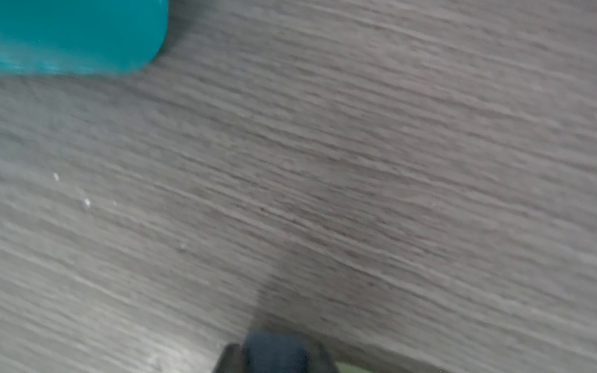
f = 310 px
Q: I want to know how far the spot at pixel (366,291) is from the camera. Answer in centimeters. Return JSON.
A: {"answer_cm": 10.4}
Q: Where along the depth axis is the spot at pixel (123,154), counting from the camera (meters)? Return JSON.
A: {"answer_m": 0.104}
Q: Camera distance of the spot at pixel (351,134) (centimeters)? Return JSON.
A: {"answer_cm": 10.4}
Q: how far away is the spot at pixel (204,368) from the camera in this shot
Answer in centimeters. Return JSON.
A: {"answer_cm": 10.4}
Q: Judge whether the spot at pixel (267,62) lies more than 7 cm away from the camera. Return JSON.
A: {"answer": true}
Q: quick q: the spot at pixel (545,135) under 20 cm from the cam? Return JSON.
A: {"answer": true}
